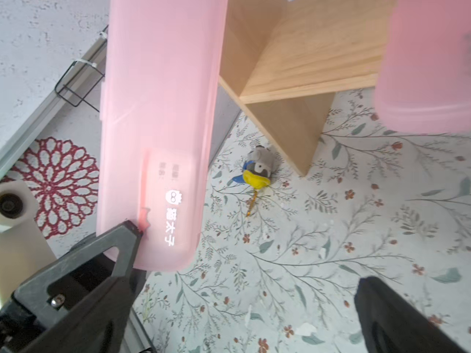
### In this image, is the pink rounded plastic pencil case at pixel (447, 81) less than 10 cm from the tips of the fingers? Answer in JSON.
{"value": false}

